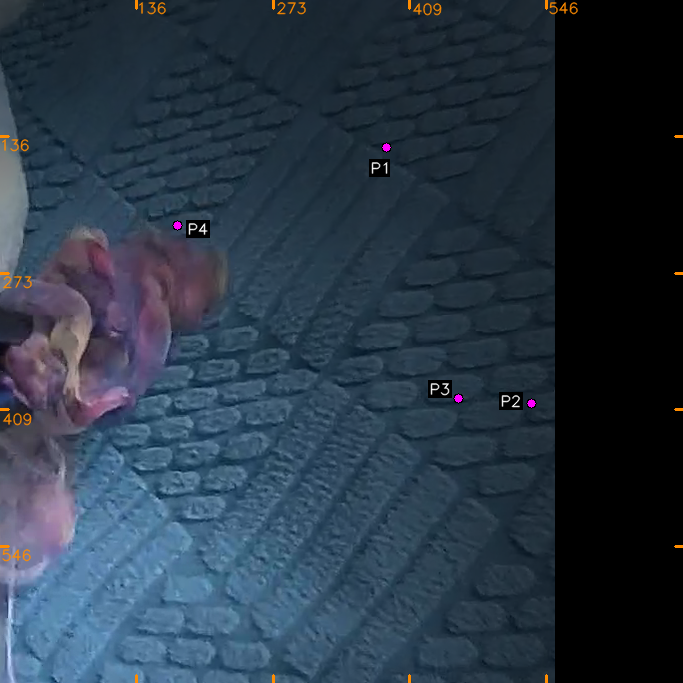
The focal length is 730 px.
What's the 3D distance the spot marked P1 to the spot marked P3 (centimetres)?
7.5

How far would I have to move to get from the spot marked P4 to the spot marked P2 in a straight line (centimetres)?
11.6

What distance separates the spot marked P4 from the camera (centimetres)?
22.1

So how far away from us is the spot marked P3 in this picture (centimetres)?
16.7

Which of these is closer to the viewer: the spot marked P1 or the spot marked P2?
spot marked P2

